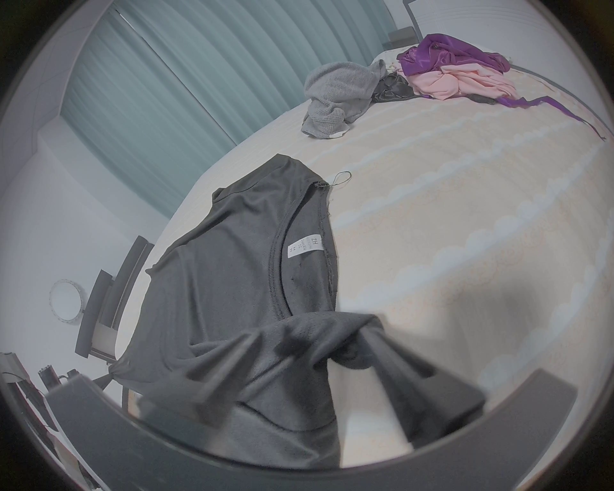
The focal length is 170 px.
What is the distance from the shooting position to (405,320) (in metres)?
0.09

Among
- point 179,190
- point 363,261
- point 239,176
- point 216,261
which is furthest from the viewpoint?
point 179,190

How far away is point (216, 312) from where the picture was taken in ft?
0.55

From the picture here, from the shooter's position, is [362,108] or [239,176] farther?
[239,176]

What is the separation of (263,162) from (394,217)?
367mm

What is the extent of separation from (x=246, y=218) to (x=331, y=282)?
184 mm

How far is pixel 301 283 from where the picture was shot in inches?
5.23

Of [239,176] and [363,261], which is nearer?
[363,261]

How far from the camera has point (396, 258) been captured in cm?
11.1

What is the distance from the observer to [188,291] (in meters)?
0.22

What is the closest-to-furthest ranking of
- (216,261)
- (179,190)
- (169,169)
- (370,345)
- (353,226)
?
1. (370,345)
2. (353,226)
3. (216,261)
4. (169,169)
5. (179,190)

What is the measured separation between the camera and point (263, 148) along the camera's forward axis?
1.619 ft

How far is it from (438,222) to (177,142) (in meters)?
2.06

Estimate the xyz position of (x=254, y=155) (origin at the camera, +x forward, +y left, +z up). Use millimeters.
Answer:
(500, 175, 300)

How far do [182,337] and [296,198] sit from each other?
0.800ft

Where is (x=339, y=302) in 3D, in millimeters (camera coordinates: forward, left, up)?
(116, -24, -42)

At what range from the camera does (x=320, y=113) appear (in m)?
0.25

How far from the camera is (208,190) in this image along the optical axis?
59.0 cm

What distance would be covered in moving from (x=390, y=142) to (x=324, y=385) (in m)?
0.27

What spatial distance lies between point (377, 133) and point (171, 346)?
0.45m

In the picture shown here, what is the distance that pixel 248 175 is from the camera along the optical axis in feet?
1.06

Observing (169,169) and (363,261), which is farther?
(169,169)

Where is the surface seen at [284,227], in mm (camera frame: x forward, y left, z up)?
(185, 25, 20)
